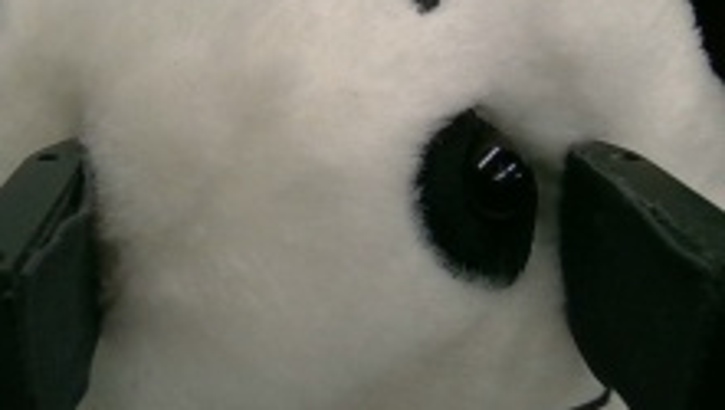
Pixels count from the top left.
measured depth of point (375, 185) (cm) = 7.8
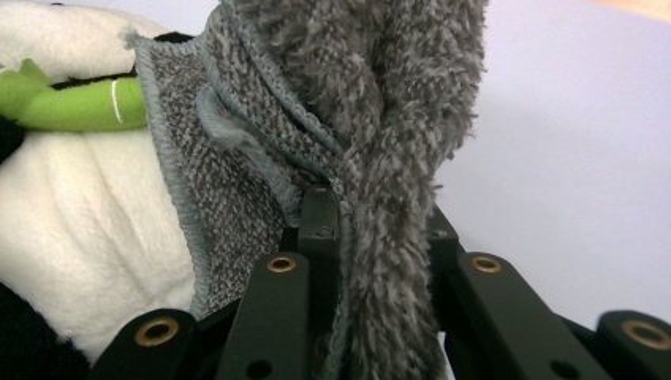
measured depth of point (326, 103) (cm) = 8.8
